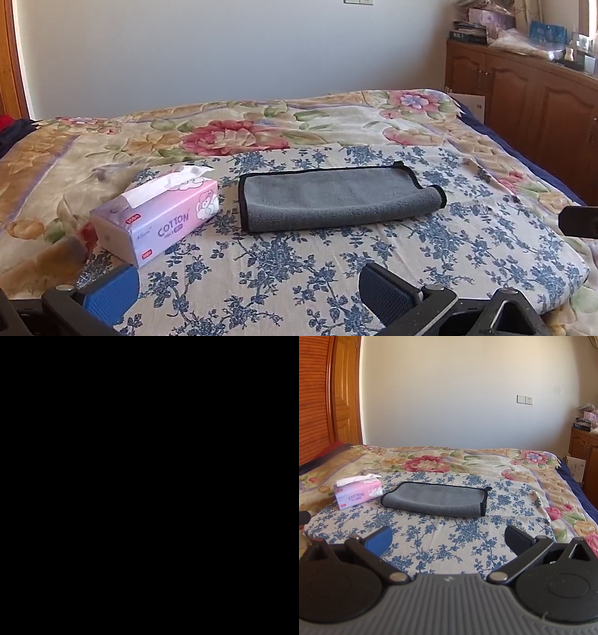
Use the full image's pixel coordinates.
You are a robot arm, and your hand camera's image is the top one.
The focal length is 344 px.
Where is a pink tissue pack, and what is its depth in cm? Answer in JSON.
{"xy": [155, 215], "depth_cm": 38.7}
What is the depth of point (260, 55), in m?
1.704
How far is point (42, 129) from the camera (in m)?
0.859
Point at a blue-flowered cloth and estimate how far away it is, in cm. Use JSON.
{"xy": [294, 283], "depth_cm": 35.2}
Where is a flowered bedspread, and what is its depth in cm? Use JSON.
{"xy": [225, 130], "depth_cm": 90.8}
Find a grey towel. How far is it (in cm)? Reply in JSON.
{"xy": [337, 198], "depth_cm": 49.9}
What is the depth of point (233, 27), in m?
1.630
